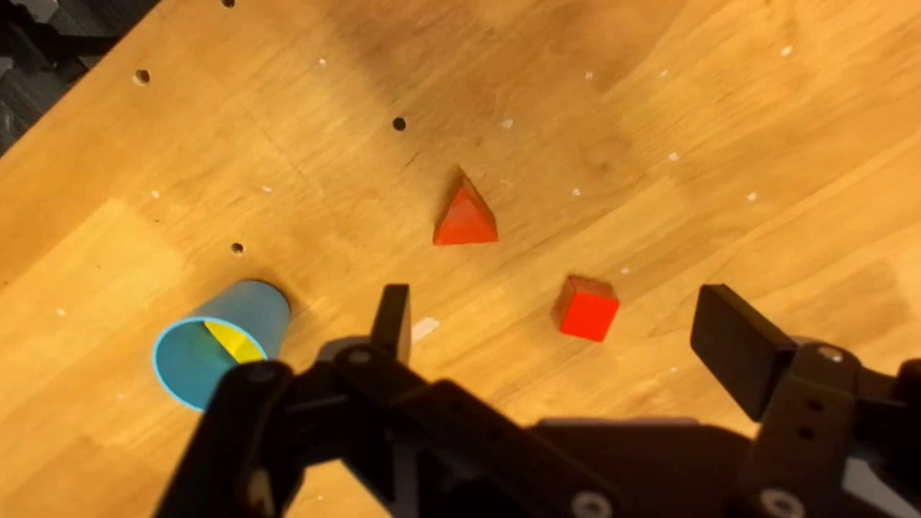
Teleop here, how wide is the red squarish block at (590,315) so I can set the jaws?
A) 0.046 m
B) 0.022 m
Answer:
A
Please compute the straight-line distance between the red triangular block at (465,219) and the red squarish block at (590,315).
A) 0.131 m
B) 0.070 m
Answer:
A
